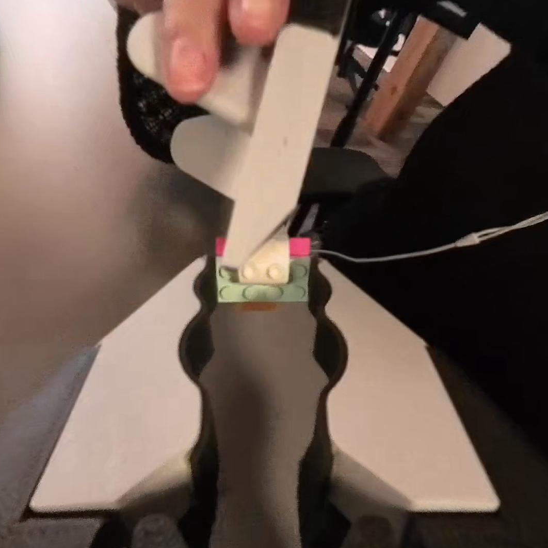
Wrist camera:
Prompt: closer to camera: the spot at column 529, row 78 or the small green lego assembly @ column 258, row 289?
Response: small green lego assembly @ column 258, row 289

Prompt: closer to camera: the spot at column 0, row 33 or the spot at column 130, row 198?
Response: spot at column 130, row 198

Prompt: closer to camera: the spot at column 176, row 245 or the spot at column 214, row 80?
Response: spot at column 214, row 80

